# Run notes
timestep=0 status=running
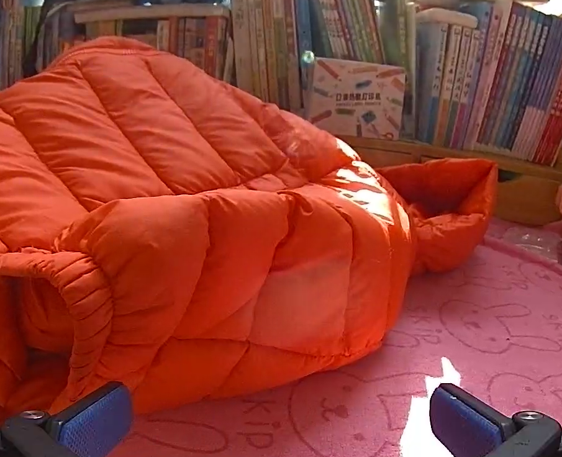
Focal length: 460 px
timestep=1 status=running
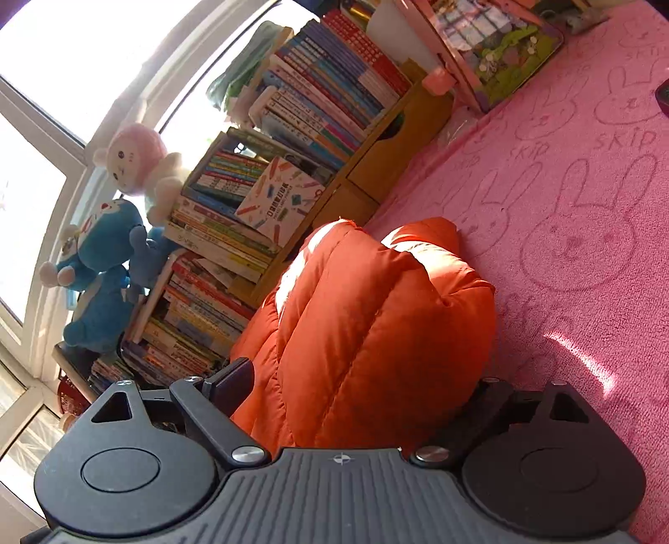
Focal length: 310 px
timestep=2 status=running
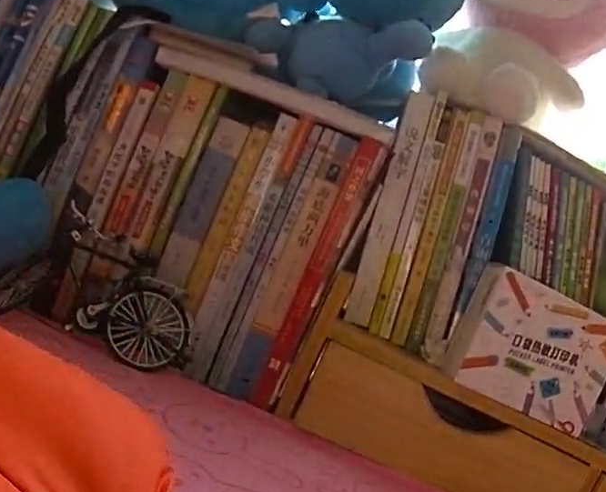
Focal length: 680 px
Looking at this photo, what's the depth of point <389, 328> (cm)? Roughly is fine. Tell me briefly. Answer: About 56 centimeters from the camera.
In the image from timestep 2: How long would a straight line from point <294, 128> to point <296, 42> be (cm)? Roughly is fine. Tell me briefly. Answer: Just about 8 centimeters.
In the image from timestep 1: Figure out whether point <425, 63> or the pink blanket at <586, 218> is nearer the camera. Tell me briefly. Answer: That would be the pink blanket at <586, 218>.
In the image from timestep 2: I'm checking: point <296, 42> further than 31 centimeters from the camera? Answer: Yes
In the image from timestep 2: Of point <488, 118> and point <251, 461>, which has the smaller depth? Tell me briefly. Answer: The nearer one is point <251, 461>.
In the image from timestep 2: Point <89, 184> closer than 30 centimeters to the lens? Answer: No
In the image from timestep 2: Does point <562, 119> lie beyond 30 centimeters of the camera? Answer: Yes
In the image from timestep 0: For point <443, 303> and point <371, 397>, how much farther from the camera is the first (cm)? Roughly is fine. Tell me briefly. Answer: 11 centimeters behind.
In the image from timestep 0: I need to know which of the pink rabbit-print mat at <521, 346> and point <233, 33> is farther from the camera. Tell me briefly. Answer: Point <233, 33> is further.
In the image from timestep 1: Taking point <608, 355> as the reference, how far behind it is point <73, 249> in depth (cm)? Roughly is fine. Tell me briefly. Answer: Roughly 35 centimeters.
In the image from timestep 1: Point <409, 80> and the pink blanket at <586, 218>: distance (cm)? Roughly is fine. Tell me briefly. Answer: They're about 46 centimeters apart.
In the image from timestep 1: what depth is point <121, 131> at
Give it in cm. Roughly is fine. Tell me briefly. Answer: I'd estimate 45 centimeters.
